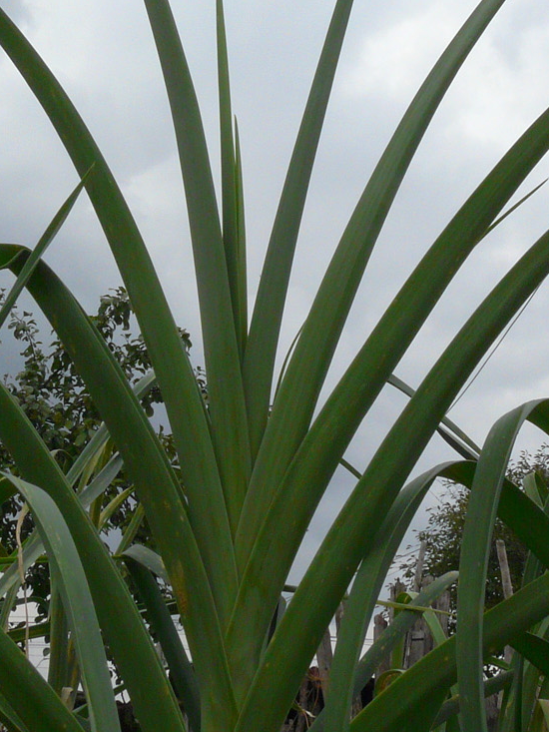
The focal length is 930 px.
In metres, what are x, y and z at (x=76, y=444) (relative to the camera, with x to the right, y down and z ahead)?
(-0.82, 0.32, 3.89)

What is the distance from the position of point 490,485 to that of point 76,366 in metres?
0.23

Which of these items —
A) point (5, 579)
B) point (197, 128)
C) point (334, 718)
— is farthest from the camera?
point (5, 579)

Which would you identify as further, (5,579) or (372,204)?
(5,579)

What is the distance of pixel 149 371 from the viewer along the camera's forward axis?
893 mm

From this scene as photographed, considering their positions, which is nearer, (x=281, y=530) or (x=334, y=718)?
(x=334, y=718)

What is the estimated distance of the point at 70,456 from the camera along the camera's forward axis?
4.36 m

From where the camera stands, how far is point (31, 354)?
5.16 meters

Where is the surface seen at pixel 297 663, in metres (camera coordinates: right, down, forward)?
(0.01, 0.16, 0.51)

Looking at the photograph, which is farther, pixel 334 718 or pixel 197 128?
pixel 197 128

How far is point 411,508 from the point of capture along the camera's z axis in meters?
0.56

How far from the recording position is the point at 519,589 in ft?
1.75

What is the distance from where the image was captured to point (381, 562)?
0.52 m

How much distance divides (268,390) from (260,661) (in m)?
0.18

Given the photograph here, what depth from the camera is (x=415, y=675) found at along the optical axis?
492 millimetres

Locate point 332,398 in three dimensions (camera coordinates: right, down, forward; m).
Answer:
(0.03, 0.02, 0.53)

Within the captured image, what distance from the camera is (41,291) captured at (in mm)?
490

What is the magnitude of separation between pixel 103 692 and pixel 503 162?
1.10 ft

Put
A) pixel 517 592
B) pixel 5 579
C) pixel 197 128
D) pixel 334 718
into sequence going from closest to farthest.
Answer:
1. pixel 334 718
2. pixel 517 592
3. pixel 197 128
4. pixel 5 579

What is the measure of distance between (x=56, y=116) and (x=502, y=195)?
259mm

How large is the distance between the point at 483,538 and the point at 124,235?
27 centimetres

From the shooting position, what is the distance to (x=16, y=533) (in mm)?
741

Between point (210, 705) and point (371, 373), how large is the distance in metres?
0.22
